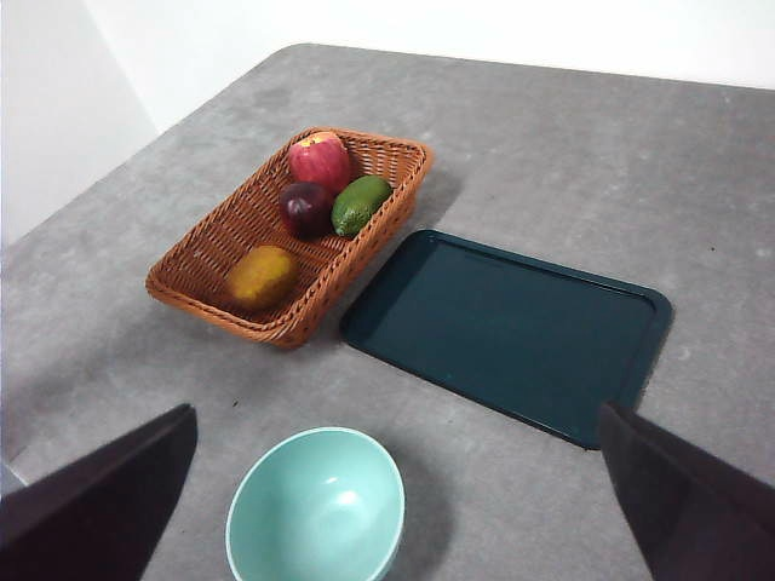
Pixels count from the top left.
* **the yellow-brown fruit at 262,277 breadth (centimetres):** 7.1
* **the wicker basket at 206,280 camera depth (centimetres):** 59.0
* **farther object (the tray at 509,333 | the desk at 581,145):** desk
* **depth reading for the bowl at 315,507 (centimetres):** 40.7
